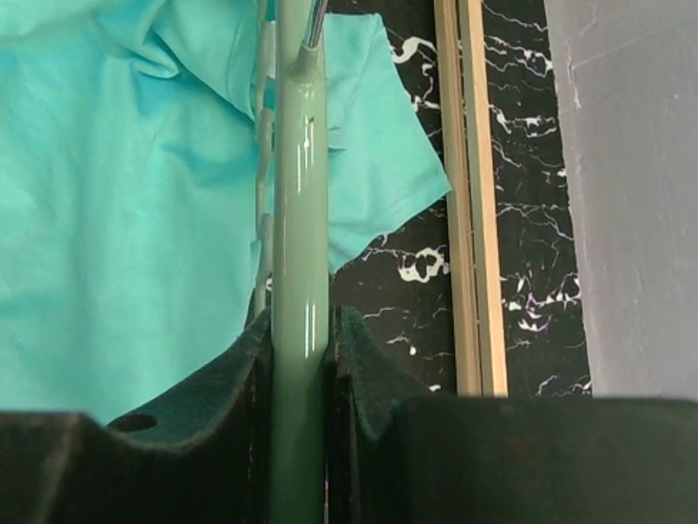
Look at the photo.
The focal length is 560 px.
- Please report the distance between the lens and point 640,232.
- Roughly 48.4 centimetres.
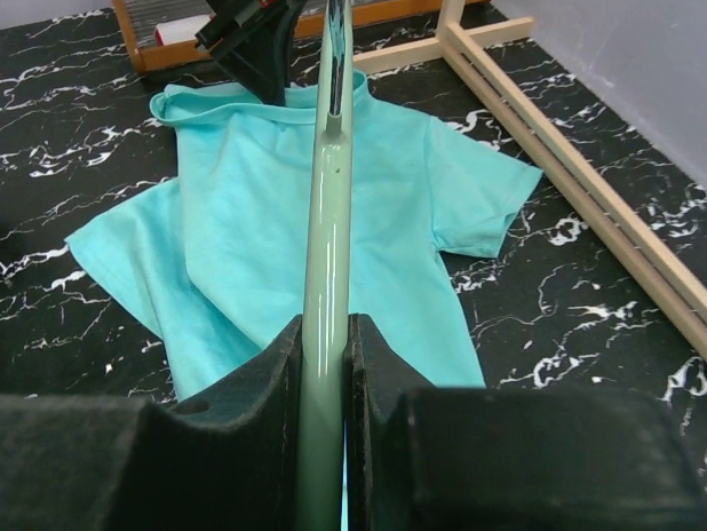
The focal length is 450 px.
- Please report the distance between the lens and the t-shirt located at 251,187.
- Roughly 38.1 centimetres.
